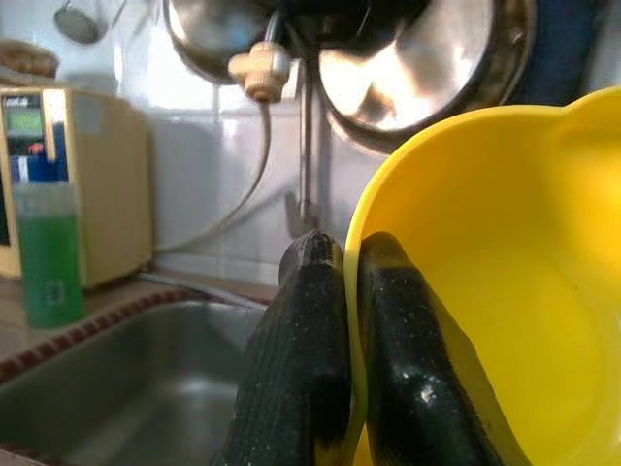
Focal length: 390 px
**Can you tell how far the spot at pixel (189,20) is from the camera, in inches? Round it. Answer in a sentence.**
The range from the camera to the spot at pixel (189,20) is 19 in.

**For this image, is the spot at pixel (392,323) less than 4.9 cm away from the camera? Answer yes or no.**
No.

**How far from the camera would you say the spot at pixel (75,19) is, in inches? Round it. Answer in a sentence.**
The spot at pixel (75,19) is at a depth of 27 in.

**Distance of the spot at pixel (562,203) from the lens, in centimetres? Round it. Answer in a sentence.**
The estimated depth of the spot at pixel (562,203) from the camera is 13 cm.

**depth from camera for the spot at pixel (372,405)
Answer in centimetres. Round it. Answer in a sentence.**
The spot at pixel (372,405) appears at a camera distance of 6 cm.

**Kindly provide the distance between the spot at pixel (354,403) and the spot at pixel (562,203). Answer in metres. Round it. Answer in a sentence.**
The straight-line distance between the spot at pixel (354,403) and the spot at pixel (562,203) is 0.11 m.

